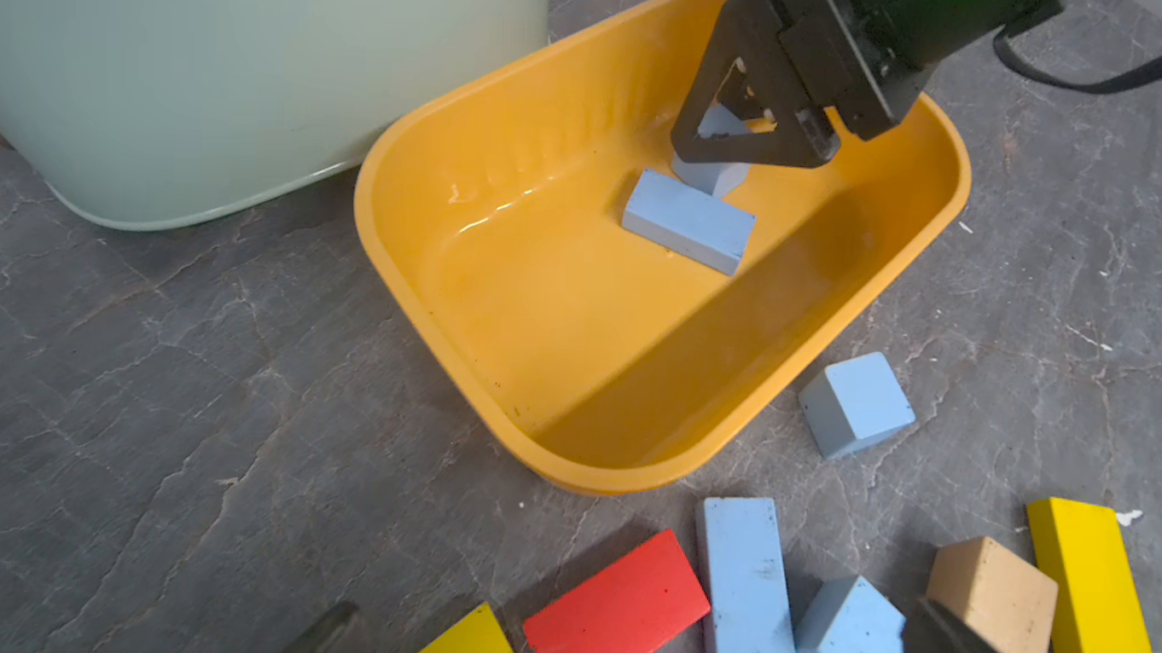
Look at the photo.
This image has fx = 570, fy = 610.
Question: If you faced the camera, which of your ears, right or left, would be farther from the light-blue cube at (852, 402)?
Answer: right

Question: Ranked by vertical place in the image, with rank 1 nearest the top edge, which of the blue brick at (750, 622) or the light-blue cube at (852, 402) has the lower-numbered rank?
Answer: the light-blue cube

